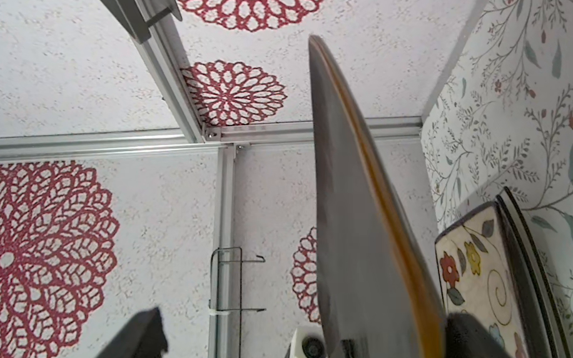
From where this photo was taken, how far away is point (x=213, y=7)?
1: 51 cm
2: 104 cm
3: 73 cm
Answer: 1
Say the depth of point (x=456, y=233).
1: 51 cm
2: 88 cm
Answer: 1
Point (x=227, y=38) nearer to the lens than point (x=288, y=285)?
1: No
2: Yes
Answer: 2
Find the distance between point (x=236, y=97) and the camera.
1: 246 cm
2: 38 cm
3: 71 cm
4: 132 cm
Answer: 3
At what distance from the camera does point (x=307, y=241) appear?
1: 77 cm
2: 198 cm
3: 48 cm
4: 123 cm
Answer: 1
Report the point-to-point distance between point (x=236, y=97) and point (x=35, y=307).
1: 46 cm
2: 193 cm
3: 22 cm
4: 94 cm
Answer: 1
